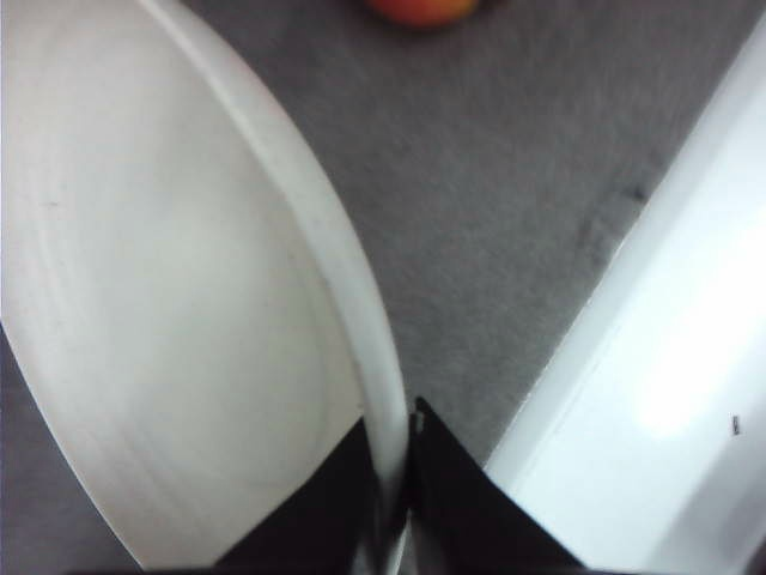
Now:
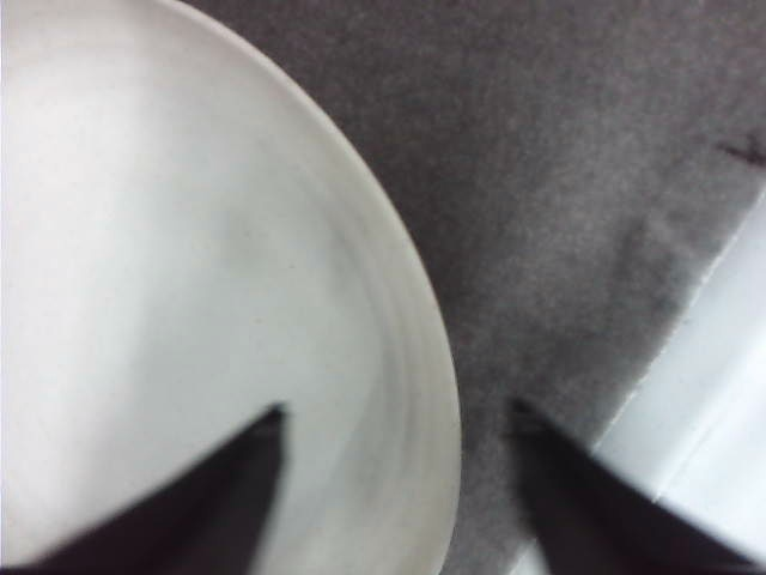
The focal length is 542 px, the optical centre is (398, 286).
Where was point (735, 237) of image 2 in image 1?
[629, 230]
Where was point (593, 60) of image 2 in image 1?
[571, 150]
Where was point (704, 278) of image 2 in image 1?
[616, 248]
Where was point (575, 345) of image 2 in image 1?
[557, 279]
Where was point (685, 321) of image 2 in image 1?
[608, 268]
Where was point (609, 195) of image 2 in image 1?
[576, 208]
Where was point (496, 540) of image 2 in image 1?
[510, 389]
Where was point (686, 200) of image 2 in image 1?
[609, 212]
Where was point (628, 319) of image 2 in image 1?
[583, 266]
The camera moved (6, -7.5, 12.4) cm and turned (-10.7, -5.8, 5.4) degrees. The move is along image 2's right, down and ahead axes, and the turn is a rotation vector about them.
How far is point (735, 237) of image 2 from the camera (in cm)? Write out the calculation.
In image 1: (629, 230)
Lens distortion: small
Without the rotation = (629, 230) rotated by (10.7, 5.8, -5.4) degrees = (697, 92)
Shift in y = 92 - 237 = -145 px
Pixels from centre = 92 - 286 = -194 px
Depth = (focal length * move down - pixels from centre * move ahead) / shift = (542 * (-7.5) - (-194) * 12.4) / (-145) = (-4065 - (-2405.6)) / (-145) = -1659.4 / (-145) = 11.4 cm
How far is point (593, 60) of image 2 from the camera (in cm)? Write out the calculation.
In image 1: (571, 150)
Lens distortion: small
Without the rotation = (571, 150) rotated by (10.7, 5.8, -5.4) degrees = (629, 7)
Shift in y = 7 - 60 = -53 px
Pixels from centre = 7 - 286 = -279 px
Depth = (focal length * move down - pixels from centre * move ahead) / shift = (542 * (-7.5) - (-279) * 12.4) / (-53) = (-4065 - (-3459.6)) / (-53) = -605.4 / (-53) = 11.4 cm
